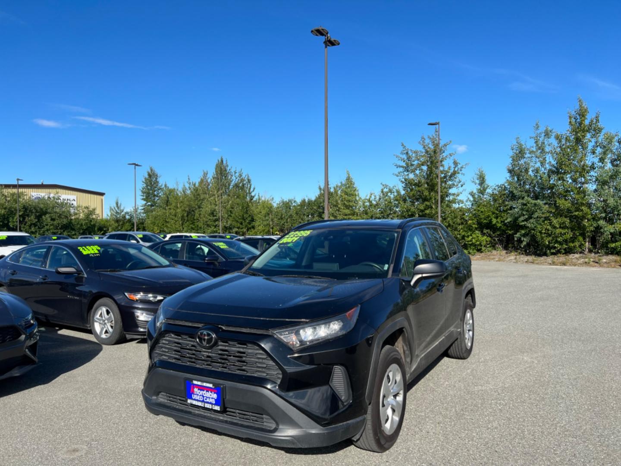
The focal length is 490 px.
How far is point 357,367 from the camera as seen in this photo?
3.09m

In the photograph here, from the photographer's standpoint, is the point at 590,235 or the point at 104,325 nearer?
the point at 104,325

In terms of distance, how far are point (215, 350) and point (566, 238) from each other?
82.7ft

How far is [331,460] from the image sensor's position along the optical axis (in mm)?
3371

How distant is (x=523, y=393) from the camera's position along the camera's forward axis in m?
4.72

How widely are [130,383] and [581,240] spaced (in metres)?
24.6

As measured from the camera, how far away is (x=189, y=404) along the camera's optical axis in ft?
10.5

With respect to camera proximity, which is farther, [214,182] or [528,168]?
[214,182]

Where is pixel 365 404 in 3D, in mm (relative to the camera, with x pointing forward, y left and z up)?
(3135, -355, -1105)

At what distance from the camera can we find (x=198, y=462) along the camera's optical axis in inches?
130

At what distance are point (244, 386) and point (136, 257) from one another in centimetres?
559

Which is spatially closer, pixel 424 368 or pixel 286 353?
pixel 286 353

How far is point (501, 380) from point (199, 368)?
3.43 meters

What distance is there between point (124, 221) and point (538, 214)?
50363 mm

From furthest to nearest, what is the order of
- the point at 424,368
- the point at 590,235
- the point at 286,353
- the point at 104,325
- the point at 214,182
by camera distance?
1. the point at 214,182
2. the point at 590,235
3. the point at 104,325
4. the point at 424,368
5. the point at 286,353

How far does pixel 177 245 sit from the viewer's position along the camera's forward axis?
463 inches

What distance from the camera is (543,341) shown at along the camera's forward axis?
271 inches

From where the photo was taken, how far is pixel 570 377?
5188mm

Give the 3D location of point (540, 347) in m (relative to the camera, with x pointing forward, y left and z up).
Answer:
(6.55, -3.10, -1.55)

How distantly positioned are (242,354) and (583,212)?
2473 cm

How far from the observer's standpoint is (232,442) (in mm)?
3639

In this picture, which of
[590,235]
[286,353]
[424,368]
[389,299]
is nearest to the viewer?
[286,353]

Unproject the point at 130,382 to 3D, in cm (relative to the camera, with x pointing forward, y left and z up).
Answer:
(504, 187, -155)
